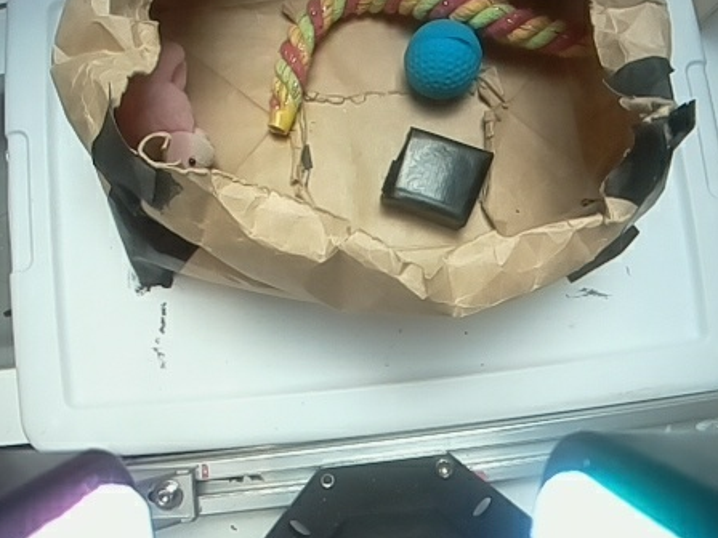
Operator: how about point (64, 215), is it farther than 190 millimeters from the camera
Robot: yep
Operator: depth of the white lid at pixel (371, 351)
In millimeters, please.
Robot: about 288 millimeters
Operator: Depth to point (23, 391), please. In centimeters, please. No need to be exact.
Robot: about 28 centimeters
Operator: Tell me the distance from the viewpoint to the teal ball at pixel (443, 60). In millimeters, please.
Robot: about 277 millimeters
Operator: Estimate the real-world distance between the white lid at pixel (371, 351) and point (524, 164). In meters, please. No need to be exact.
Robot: about 0.14 meters
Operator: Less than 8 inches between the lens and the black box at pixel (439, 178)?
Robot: nope
